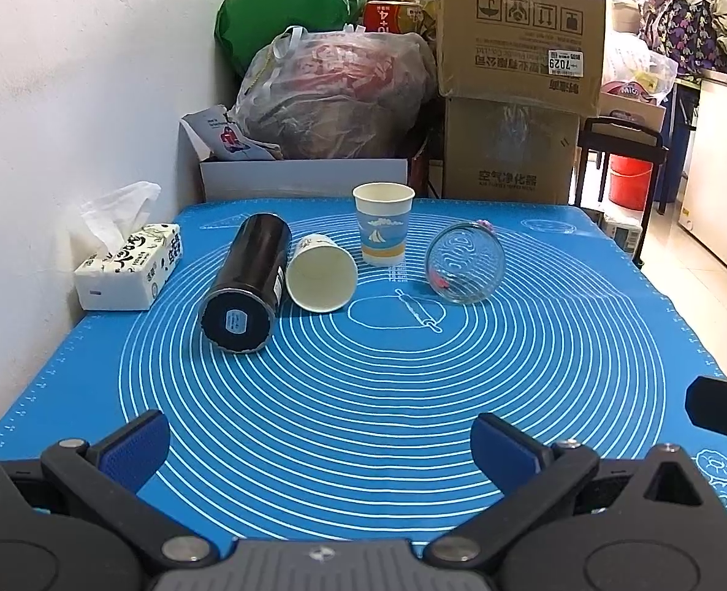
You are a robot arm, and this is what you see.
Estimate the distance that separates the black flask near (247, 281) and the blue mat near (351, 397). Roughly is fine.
13 cm
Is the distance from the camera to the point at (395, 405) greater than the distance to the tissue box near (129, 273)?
Nope
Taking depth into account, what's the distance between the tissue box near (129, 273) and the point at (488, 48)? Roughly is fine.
58 cm
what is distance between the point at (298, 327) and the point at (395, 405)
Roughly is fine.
14 cm
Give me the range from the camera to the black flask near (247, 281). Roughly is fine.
39 cm
